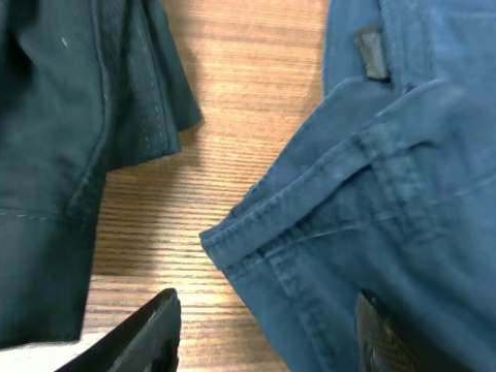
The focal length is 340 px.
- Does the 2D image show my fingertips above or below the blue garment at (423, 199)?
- below
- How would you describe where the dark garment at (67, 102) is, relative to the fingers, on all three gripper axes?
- 6.6cm to the left, 4.9cm up, 3.9cm forward
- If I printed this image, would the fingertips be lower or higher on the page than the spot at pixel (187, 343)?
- higher
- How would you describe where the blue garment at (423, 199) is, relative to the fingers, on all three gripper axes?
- 4.7cm to the right, 2.3cm up, 2.0cm forward
